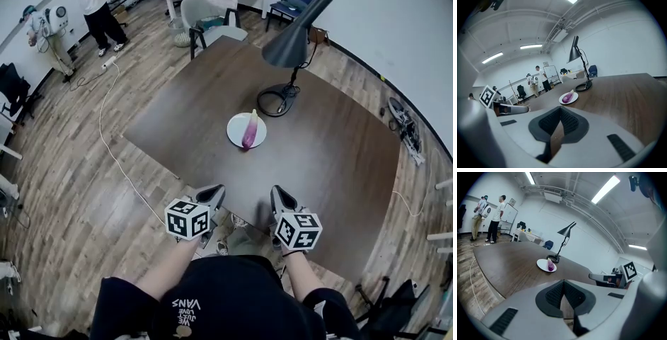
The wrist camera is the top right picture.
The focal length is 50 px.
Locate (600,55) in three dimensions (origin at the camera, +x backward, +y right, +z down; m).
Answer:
(-1.594, 1.635, -1.141)

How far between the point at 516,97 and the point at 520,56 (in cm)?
307.7

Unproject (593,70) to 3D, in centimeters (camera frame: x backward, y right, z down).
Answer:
(-195.7, 140.8, -53.2)

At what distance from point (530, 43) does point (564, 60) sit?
2536mm

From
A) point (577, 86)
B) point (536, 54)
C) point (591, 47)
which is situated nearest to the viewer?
point (577, 86)

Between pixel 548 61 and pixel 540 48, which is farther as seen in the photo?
pixel 548 61

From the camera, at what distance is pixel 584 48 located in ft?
6.596

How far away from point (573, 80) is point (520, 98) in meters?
3.823

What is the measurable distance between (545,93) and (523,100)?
3516 mm

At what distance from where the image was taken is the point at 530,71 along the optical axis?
3415 millimetres

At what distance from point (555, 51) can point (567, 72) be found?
2.309 m

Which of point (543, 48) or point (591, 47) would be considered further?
point (543, 48)

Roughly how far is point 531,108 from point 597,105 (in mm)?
513

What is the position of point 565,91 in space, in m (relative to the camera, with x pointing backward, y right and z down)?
(-0.536, 0.042, 0.091)

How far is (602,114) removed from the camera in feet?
0.509

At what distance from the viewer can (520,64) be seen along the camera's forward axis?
3.010m

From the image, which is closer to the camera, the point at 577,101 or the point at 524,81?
the point at 577,101

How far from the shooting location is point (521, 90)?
9.423ft

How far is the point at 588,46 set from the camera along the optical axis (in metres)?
1.806

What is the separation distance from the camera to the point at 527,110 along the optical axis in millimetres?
138

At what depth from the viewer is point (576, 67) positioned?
224.9 cm

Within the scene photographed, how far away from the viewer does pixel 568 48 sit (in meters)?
2.662

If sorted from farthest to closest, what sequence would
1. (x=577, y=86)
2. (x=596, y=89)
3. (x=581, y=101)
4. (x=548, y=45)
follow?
(x=548, y=45) → (x=577, y=86) → (x=596, y=89) → (x=581, y=101)
